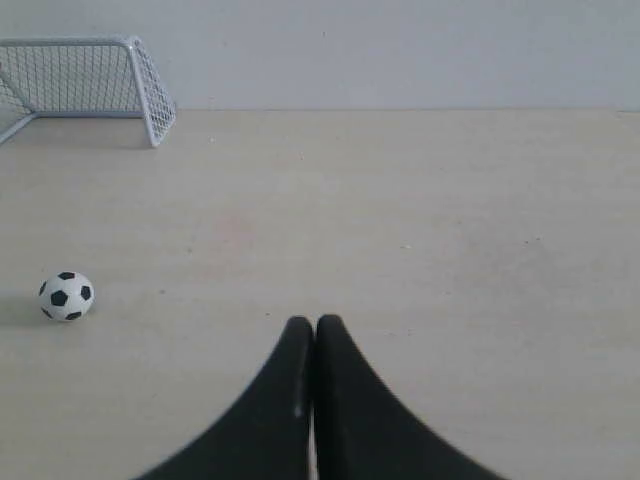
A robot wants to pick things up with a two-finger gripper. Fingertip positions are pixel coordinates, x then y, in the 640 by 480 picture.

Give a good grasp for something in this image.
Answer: [[17, 333], [121, 286]]

